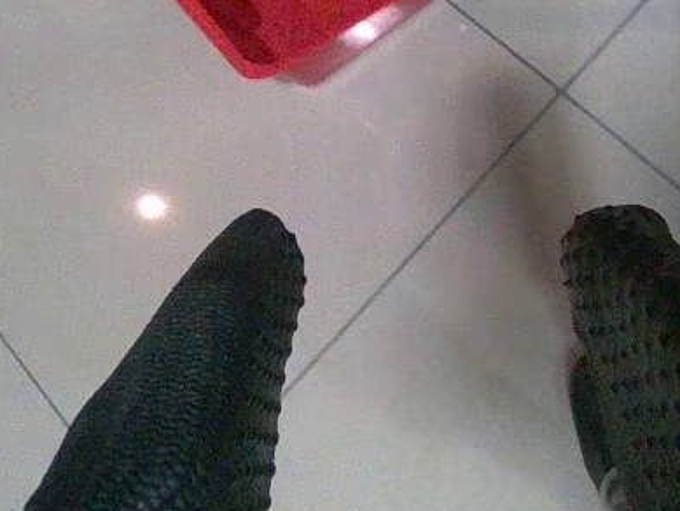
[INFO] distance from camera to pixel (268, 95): 674 millimetres
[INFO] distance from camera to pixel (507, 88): 605 millimetres
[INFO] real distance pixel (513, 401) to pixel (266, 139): 323 millimetres
